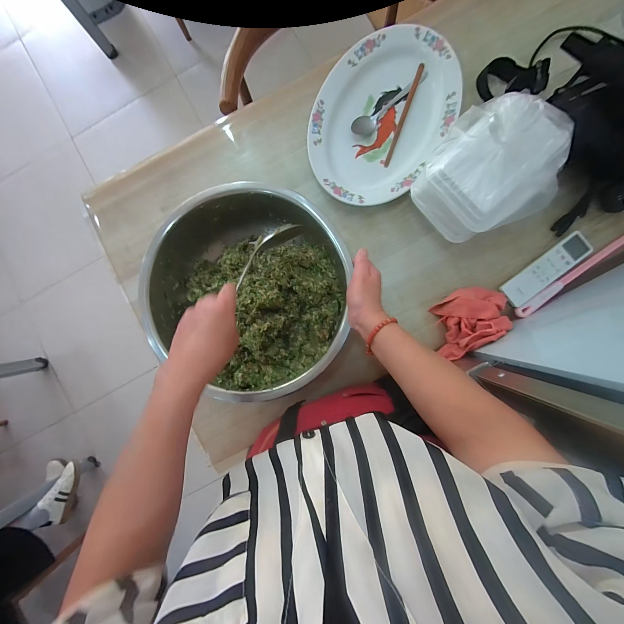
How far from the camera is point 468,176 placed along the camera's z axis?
408mm

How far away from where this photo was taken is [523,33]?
55.8 centimetres

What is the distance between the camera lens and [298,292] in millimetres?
462

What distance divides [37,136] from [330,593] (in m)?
2.269

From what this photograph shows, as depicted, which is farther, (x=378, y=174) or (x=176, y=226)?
(x=378, y=174)

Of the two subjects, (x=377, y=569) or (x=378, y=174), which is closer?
(x=377, y=569)

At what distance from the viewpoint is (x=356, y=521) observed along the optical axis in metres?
0.193

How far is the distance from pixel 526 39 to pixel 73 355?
85.95 inches

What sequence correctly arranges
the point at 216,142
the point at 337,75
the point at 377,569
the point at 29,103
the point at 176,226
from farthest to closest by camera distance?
the point at 29,103
the point at 216,142
the point at 337,75
the point at 176,226
the point at 377,569

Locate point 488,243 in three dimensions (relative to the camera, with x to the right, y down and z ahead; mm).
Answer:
(342, -132, 539)

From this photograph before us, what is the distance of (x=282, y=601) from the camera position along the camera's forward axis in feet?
0.552

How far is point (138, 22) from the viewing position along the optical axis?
1.469m

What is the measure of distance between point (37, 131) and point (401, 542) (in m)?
2.297

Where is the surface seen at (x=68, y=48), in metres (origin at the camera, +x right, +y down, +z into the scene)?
(-1.319, -1.426, 1.509)

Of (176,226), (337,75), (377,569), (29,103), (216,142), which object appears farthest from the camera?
(29,103)

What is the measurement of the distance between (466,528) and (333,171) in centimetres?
54.4

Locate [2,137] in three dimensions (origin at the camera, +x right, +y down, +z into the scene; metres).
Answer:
(-1.662, -0.939, 1.498)

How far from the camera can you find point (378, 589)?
0.508ft

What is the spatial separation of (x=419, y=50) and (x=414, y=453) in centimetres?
69.2

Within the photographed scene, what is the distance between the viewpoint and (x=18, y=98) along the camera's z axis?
1.503 meters

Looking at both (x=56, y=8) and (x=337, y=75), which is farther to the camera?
(x=56, y=8)

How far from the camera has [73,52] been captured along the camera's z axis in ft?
4.922

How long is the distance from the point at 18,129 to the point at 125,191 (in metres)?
1.678
